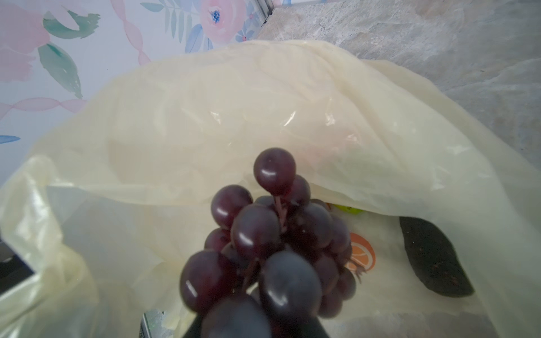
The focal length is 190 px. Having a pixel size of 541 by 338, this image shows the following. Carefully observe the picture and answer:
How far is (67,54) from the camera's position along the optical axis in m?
0.360

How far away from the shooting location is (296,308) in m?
0.064

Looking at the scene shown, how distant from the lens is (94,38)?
374 millimetres

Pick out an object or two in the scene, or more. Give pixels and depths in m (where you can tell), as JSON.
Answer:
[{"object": "dark avocado", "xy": [433, 257], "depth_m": 0.157}, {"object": "grapes", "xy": [263, 248]}]

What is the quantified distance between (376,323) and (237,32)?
0.658 m

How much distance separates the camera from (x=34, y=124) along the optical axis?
1.212 feet

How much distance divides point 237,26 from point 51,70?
43.4 cm

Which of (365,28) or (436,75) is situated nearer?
(436,75)

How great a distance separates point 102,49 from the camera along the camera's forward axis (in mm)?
388

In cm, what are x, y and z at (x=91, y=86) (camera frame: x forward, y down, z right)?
(40.0, -16.4, -35.1)

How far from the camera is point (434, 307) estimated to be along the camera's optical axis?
177 millimetres

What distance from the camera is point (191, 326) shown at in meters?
0.061

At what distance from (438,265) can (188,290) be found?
0.194 meters

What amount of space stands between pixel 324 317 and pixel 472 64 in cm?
32.9

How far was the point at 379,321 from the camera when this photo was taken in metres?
0.192

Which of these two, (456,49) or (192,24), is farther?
(192,24)

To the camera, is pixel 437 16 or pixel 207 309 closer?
pixel 207 309

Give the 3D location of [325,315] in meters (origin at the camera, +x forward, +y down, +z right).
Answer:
(0.092, 0.067, 0.033)
